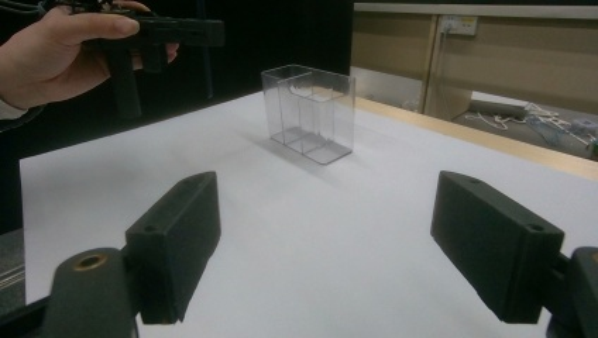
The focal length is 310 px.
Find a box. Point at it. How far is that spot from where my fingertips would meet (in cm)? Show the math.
Where the fingertips would meet: pixel (322, 192), depth ≈ 11.2 cm
Box: pixel (295, 99), depth ≈ 39.0 cm
Forward = object depth − fingertip depth = 39.0 − 11.2 = 27.8 cm
Right of the fingertips ≈ -1.2 cm
Down from the fingertips ≈ -9.8 cm
Distance = √(forward² + right² + down²) = √(27.8² + (-1.2)² + (-9.8)²) = 29.5 cm
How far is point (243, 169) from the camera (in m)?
0.404
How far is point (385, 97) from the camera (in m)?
2.628
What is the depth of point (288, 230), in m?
0.304
